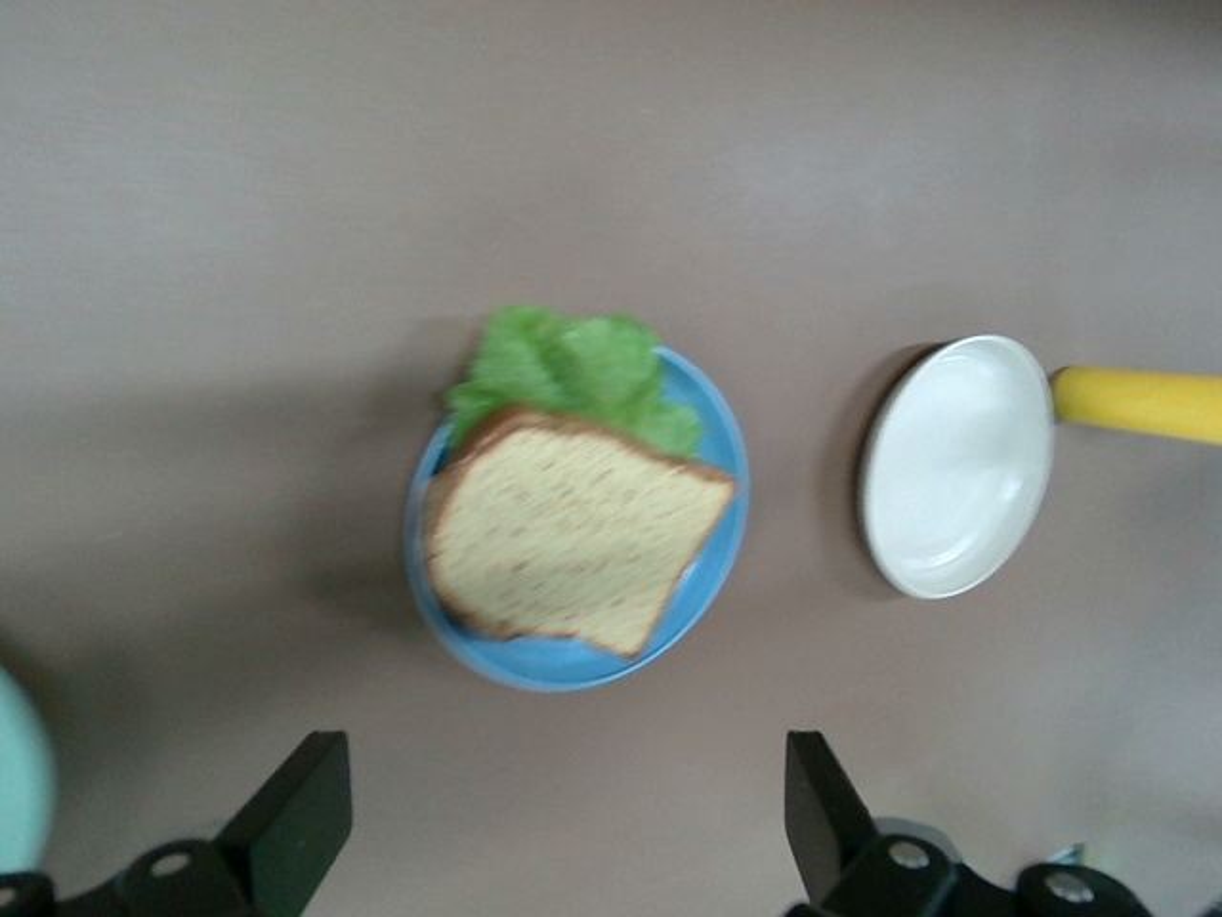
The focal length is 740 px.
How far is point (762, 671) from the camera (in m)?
0.525
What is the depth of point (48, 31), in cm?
27.7
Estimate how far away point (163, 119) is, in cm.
29.8
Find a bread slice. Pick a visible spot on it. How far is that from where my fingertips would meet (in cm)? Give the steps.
Where the fingertips would meet: pixel (571, 746), depth ≈ 16.4 cm
Bread slice: pixel (566, 530), depth ≈ 36.4 cm
Forward = object depth - fingertip depth = 36.4 - 16.4 = 20.0 cm
Right of the fingertips ≈ -1.5 cm
Down from the fingertips ≈ -3.1 cm
Total distance = √(forward² + right² + down²) = √(20.0² + (-1.5)² + (-3.1)²) = 20.3 cm
